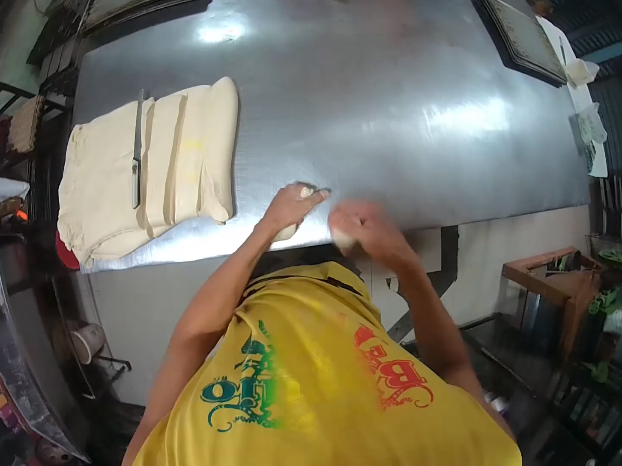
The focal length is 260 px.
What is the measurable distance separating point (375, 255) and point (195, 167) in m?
0.420

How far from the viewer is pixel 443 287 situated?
1.539 meters

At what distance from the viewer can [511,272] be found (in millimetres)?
1396

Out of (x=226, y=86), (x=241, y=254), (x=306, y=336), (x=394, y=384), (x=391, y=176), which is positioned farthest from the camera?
(x=391, y=176)

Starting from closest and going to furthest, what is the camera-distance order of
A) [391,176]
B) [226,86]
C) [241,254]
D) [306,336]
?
1. [306,336]
2. [241,254]
3. [226,86]
4. [391,176]

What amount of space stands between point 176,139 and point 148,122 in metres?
0.095

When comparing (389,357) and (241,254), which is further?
(241,254)

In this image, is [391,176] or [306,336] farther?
[391,176]

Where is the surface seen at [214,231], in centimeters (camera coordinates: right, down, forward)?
(-21.6, -0.4, 56.4)

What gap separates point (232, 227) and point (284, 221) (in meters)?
0.172

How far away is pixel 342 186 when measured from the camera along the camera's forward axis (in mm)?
588

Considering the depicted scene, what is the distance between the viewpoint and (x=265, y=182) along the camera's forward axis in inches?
22.52

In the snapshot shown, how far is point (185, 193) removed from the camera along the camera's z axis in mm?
522

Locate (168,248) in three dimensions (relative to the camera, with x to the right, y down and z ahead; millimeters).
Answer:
(-335, 35, 555)

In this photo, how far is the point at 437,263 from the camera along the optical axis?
1537 mm

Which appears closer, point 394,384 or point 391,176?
point 394,384

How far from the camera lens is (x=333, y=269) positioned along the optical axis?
0.559 m

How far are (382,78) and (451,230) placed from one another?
4.090 feet

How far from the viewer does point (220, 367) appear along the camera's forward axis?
0.231 m

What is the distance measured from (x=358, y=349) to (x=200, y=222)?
1.498 feet

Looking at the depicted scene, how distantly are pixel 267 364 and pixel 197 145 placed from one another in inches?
18.97

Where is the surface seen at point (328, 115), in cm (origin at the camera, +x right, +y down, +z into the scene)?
(4.5, -27.9, 58.0)

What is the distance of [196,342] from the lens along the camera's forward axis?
0.306 m
